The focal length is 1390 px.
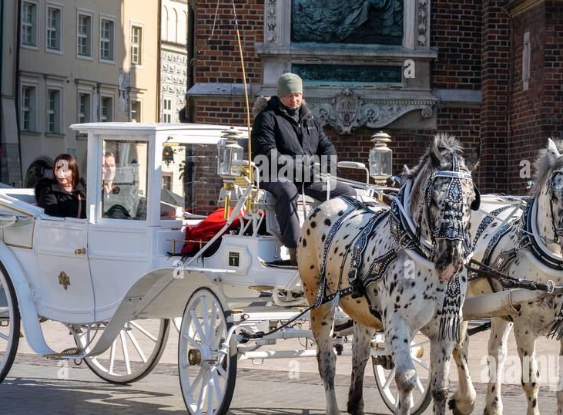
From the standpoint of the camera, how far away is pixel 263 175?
9.85 metres

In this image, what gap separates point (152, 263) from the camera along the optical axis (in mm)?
10166

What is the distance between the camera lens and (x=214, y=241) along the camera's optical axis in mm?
9794

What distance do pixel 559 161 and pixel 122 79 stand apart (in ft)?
161

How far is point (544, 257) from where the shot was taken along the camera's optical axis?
8.41m

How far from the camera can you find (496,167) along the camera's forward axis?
2401 centimetres

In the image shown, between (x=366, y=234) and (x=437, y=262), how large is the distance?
1013 millimetres

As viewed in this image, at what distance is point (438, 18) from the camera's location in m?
24.2

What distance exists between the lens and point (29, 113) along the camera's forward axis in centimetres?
5879

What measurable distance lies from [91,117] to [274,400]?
169 ft

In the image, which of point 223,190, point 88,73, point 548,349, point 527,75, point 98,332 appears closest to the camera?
point 223,190

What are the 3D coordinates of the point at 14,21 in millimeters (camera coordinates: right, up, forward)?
(-10997, 7654, 57351)

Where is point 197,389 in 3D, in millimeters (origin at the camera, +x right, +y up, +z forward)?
(-590, -1281, 9789)

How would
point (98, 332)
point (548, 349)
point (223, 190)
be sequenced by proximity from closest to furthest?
point (223, 190), point (98, 332), point (548, 349)

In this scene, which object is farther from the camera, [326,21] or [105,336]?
[326,21]

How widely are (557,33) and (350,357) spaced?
897cm

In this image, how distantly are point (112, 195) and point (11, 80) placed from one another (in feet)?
158

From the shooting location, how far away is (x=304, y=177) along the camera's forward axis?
9.94 metres

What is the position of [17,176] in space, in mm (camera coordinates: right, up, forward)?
(-10971, 1295, 57889)

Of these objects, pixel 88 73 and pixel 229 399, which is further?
pixel 88 73

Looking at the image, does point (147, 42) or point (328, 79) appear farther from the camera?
point (147, 42)

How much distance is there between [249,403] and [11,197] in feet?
8.64

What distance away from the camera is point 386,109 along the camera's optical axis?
23794mm
